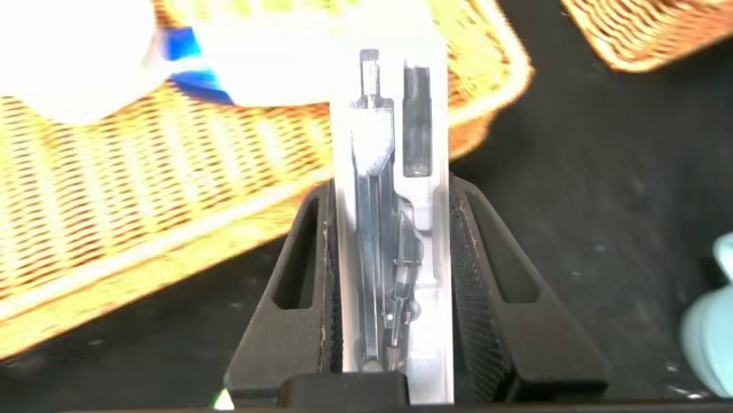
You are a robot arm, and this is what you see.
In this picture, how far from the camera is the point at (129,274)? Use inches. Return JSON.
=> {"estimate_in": 7.5}
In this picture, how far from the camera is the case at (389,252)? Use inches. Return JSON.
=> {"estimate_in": 4.2}
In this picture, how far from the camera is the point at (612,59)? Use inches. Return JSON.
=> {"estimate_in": 10.6}
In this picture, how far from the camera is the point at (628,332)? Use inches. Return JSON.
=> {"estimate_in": 8.8}
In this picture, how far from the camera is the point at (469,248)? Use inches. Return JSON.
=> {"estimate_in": 3.6}
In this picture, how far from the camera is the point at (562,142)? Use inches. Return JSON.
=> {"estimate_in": 10.1}
